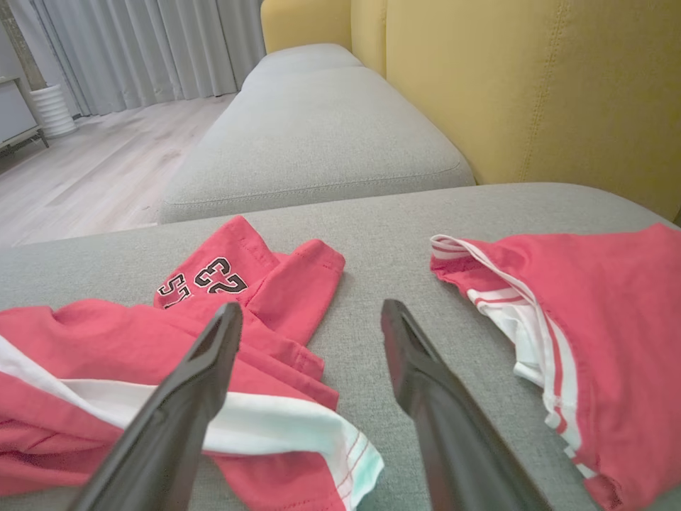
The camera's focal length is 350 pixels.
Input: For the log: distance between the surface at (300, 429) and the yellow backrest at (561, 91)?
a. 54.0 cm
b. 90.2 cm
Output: a.
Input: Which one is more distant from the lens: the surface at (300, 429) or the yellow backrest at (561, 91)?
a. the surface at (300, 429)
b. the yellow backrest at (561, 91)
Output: b.
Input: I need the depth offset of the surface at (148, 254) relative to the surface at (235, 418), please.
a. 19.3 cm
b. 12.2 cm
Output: a.
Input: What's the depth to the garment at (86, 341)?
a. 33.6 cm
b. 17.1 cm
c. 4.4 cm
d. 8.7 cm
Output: b.
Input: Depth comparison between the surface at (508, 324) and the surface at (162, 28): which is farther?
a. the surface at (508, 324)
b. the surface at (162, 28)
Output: b.
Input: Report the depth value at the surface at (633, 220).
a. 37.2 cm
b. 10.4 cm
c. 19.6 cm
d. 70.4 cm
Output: a.
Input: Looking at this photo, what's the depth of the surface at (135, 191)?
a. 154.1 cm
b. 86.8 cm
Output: a.
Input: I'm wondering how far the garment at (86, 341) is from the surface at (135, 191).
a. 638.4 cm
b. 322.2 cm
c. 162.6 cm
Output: c.
